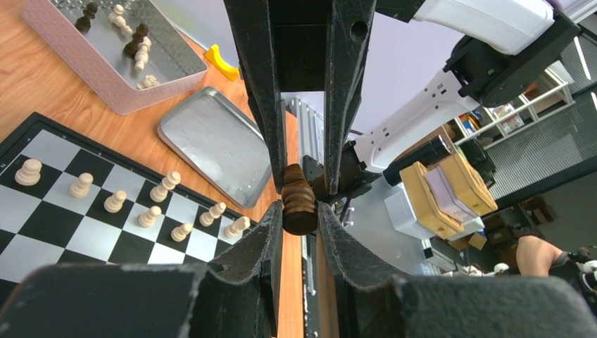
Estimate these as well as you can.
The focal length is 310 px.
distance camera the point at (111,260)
11.3 inches.

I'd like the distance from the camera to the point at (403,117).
18.9 inches.

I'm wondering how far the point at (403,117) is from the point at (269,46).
14.9 inches.

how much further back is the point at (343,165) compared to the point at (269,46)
16.0 inches.

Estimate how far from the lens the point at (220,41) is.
27.4 inches.

